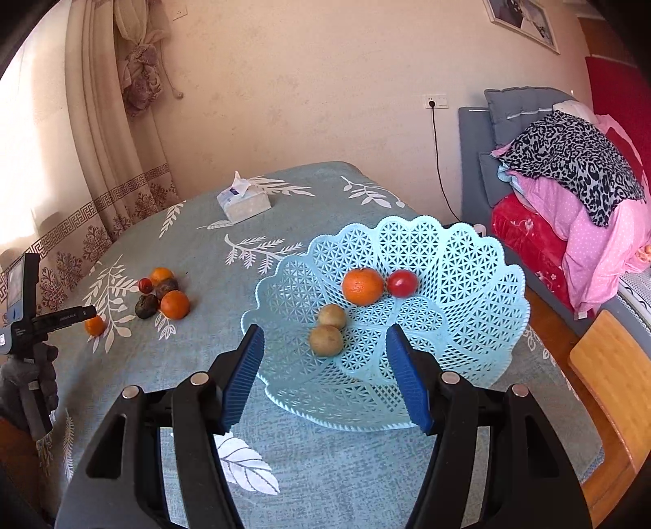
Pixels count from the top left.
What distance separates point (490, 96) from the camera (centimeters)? Looks like 97.2 cm.
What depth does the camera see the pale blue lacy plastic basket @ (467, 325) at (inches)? Estimated at 6.8 in.
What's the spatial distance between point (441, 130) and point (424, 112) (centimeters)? 17.0 cm or so.
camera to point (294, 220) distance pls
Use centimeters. It's 44.1 cm away.
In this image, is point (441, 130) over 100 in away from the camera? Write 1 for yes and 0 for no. 0
